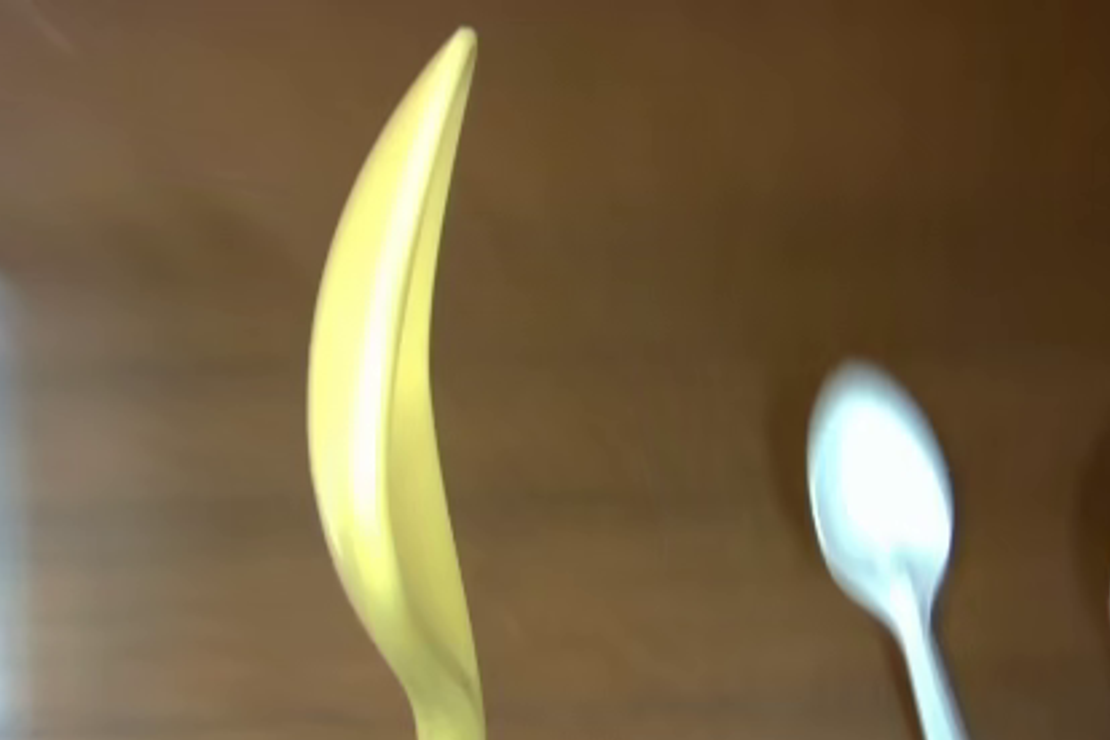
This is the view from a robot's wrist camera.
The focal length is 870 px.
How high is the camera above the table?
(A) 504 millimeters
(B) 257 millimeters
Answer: B
